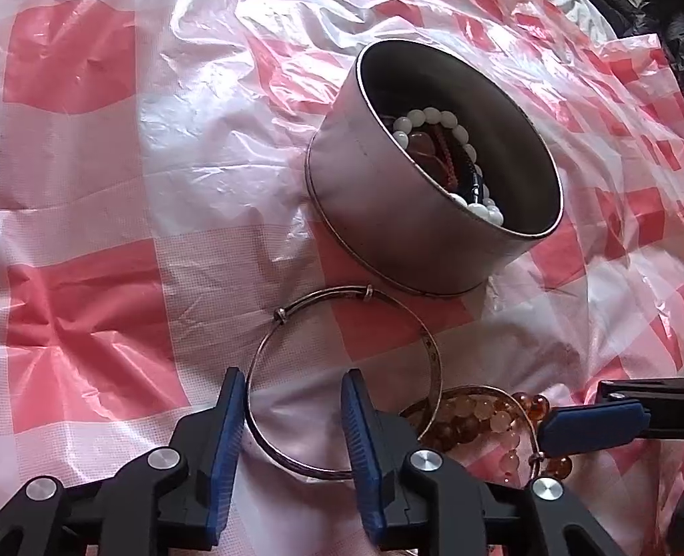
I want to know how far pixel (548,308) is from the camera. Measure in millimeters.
188

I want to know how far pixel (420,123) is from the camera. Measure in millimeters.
170

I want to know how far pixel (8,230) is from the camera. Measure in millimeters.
94

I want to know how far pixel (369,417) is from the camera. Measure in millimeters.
95

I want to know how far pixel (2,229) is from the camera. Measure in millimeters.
92

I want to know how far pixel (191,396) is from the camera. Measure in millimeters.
104

